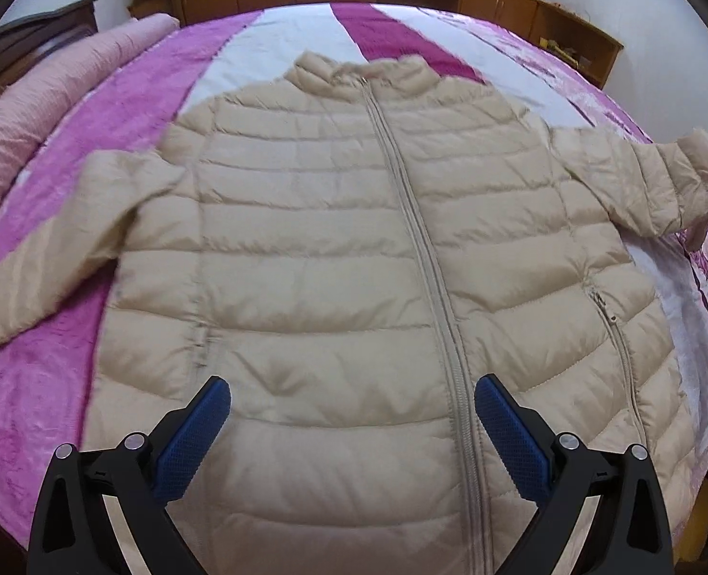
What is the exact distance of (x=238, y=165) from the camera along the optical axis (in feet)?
0.72

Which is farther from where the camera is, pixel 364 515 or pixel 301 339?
pixel 301 339

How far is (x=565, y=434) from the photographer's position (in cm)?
6.2

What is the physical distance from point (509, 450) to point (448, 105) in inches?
12.83

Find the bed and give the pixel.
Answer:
(41,367)

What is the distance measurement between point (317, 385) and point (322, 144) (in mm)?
200

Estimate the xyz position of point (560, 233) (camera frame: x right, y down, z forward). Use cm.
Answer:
(16.0, -4.3, 18.7)

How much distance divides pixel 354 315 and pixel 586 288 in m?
0.16

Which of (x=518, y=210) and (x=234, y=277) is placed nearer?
(x=234, y=277)

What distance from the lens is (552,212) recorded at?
0.20 metres

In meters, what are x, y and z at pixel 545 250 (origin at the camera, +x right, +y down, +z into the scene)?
(0.132, -0.027, 0.174)

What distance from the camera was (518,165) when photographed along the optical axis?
224 mm

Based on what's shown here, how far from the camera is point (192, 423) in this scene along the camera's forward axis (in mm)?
76

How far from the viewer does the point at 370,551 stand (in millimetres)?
87

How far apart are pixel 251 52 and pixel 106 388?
1.943ft

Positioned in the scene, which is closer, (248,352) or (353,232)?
(248,352)

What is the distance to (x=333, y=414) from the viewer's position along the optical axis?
4.83 inches

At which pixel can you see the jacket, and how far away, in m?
(353, 271), 0.164 m

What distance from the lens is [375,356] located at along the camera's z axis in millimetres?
137
